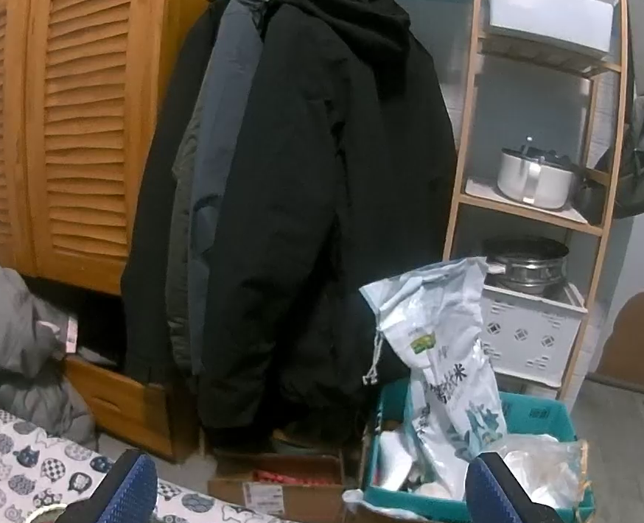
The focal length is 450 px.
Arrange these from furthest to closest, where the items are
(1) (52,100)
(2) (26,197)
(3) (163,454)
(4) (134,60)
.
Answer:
(3) (163,454), (2) (26,197), (1) (52,100), (4) (134,60)

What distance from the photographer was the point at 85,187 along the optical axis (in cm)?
82.6

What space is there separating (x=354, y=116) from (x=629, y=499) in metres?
1.226

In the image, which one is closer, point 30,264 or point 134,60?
point 134,60

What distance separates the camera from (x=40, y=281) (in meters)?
1.049

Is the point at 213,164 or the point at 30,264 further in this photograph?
the point at 30,264

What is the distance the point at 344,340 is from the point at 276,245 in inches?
7.43

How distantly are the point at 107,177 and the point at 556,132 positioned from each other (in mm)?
987

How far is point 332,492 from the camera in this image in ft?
2.553

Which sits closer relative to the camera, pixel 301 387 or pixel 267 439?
pixel 301 387

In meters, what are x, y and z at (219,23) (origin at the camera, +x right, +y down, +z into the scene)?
(-0.163, -0.404, 0.672)

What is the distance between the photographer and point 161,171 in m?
0.706

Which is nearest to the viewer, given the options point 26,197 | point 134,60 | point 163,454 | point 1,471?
point 1,471

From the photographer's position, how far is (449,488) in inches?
22.96

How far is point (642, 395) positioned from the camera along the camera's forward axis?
145.1cm

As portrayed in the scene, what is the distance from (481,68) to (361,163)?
552 millimetres

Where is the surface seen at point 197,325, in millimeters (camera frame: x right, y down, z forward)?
(-199, 98, 702)

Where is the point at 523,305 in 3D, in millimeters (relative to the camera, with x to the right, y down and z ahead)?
(360, 68, 757)

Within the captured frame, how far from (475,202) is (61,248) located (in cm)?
85.4

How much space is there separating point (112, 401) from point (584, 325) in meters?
1.041

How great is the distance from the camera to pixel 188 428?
99.0cm

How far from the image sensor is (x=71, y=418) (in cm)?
94.9

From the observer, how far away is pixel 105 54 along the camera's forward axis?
72.7cm
